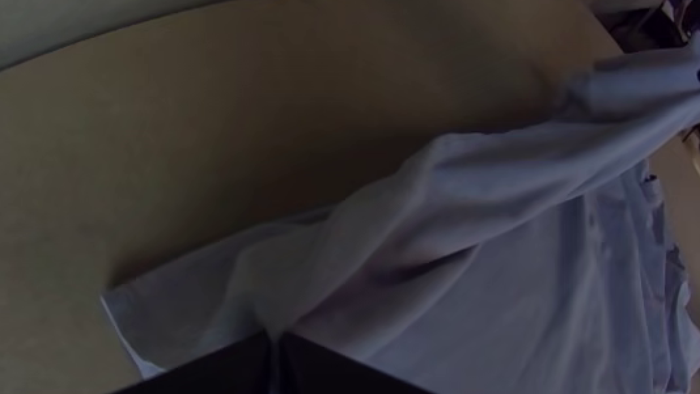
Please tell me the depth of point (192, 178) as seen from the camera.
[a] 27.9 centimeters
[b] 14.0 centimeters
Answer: [a]
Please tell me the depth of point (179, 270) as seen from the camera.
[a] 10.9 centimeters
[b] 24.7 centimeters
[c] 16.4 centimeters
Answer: [b]
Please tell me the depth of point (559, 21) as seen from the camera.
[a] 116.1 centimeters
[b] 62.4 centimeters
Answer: [b]
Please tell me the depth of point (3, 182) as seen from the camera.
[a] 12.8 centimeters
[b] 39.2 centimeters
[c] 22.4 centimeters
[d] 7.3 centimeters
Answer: [c]
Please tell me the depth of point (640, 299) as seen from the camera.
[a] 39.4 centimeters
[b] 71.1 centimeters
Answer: [a]
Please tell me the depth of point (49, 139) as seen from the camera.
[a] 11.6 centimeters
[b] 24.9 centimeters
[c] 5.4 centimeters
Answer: [b]
